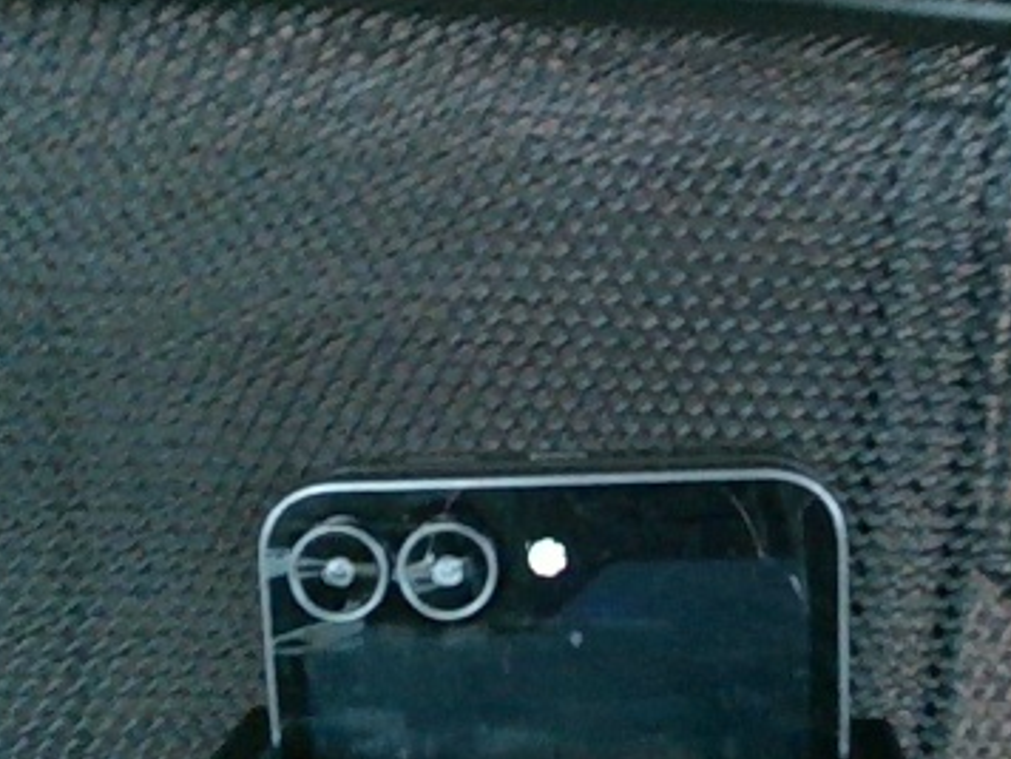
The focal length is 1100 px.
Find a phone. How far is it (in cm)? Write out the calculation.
Location: (560, 683)
Edges: (282, 757), (844, 749)
Size in the image = sqrt((844 - 282)^2 + (757 - 749)^2) = 562 px
Real size: about 7.1 cm
Distance = focal length * real size / size in the image = 1100 * 7.1 / 562 = 13.9 cm
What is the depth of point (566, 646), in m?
0.14
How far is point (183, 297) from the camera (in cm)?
25.6
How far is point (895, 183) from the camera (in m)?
0.26
